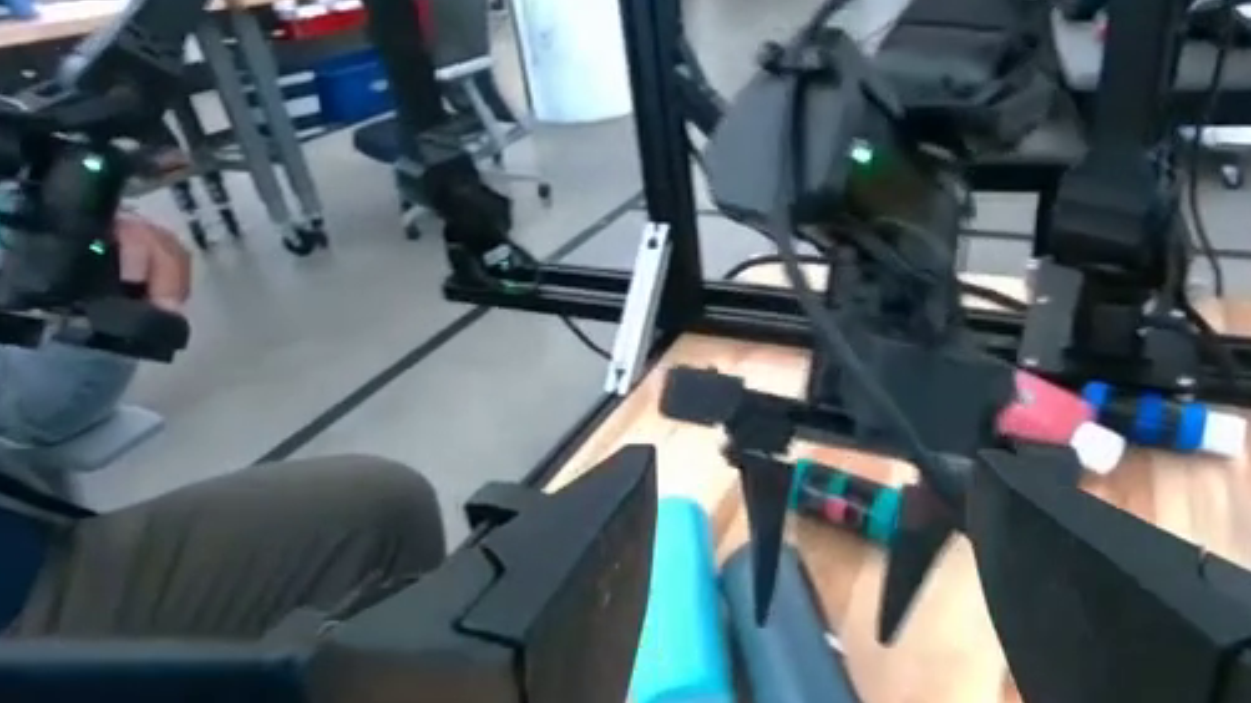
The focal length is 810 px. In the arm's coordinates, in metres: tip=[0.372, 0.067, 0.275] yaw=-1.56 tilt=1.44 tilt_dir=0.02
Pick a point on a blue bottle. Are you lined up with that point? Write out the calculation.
Blue bottle: pixel (684, 701)
Going straight down, the gripper lands: below the image
Gap right in the image ≈ -0.052 m
Gap up in the image ≈ 0.164 m
Image right, in the arm's axes = (cos(yaw), sin(yaw)) = (cos(-1.56), sin(-1.56)) = (0.011, -1.000)
Image up, in the arm's axes = (-sin(yaw), cos(yaw)) = (1.000, 0.011)
Move = gap right · image right + gap up · image up = -0.052 · (0.011, -1.000) + 0.164 · (1.000, 0.011) = (0.163, 0.054) m
New position = tip + move = (0.372, 0.067) + (0.163, 0.054) = (0.535, 0.121) m
Length of the move = √(0.163² + 0.054²) = 0.172 m
Lined up (within 0.02 m)? 0.172 ≥ 0.02, so no
